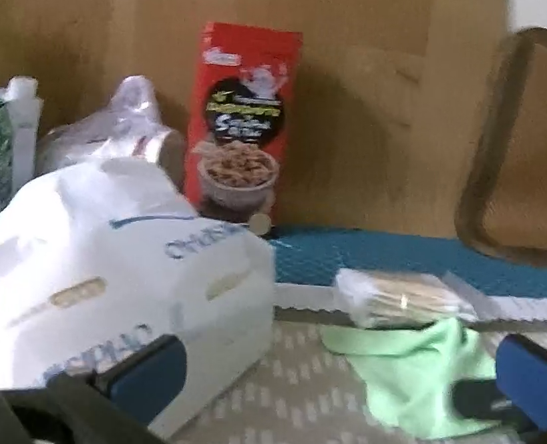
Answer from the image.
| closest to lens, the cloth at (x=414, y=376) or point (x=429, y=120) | The cloth at (x=414, y=376) |
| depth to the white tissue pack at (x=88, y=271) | 15.2 cm |
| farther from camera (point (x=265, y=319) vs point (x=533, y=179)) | Point (x=533, y=179) |
